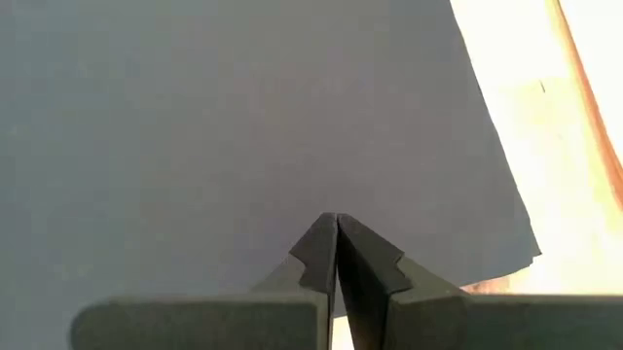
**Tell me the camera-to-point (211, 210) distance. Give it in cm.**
Point (211, 210) sits about 14.5 centimetres away.

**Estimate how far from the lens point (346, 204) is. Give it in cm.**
14.6 centimetres, roughly.

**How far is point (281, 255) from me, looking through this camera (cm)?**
Roughly 14.2 centimetres.

